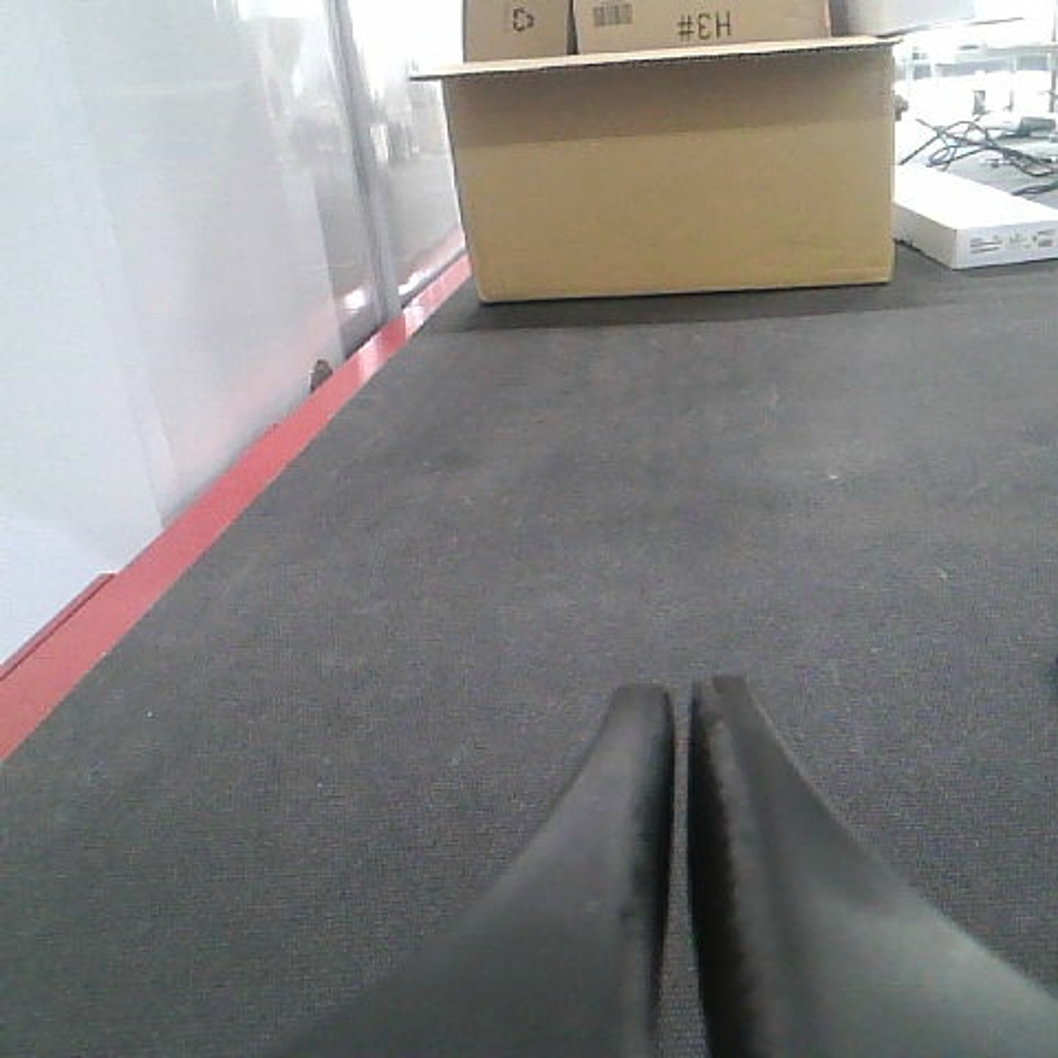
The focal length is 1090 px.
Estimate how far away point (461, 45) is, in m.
1.167
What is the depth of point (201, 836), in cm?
39.7
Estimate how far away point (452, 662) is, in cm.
49.5
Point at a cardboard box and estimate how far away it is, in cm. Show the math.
Pixel: (673, 170)
Edge pixels: (459, 184), (890, 158)
Apparent span = sqrt((890 - 459)^2 + (184 - 158)^2) = 432 px
True span ≈ 44.9 cm
Depth = focal length * true span / apparent span = 1090 * 44.9 / 432 = 113.3 cm
